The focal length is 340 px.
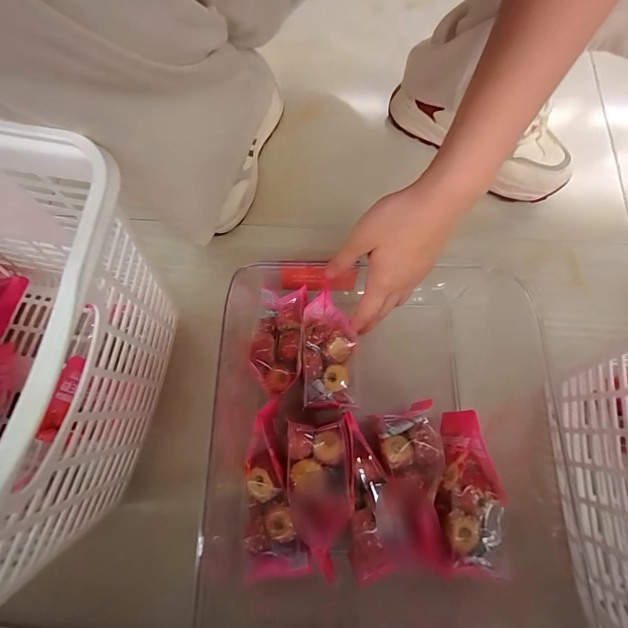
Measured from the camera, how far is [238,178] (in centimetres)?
42.1

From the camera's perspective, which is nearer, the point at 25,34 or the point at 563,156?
the point at 25,34

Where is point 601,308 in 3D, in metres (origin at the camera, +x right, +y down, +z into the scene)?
(0.350, -0.007, 0.422)

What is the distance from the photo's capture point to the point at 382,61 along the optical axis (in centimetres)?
58.6

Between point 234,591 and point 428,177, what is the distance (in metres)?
0.36

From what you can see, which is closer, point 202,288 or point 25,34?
point 25,34

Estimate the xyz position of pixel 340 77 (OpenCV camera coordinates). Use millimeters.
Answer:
(47, -422, 607)

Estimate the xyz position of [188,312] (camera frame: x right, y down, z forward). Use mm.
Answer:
(-155, -2, 416)

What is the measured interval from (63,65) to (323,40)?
0.56 meters

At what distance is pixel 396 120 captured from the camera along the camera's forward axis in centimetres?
49.1

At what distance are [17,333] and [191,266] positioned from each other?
0.718 feet

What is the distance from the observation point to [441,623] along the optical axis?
282 millimetres

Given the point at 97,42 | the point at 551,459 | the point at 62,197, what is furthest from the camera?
the point at 551,459

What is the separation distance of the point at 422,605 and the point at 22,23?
447 mm

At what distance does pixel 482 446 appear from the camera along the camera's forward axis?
302 mm

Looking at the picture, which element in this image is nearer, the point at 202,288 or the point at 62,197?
the point at 62,197

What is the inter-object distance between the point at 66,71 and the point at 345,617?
1.402ft

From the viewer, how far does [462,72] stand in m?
0.38

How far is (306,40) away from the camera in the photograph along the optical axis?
0.59 meters

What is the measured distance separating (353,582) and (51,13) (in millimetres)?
418

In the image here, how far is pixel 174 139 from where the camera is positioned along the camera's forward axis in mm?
294

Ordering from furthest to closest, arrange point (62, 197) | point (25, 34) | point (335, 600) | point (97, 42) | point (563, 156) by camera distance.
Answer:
point (563, 156) → point (335, 600) → point (62, 197) → point (97, 42) → point (25, 34)

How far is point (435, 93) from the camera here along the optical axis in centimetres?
42.2
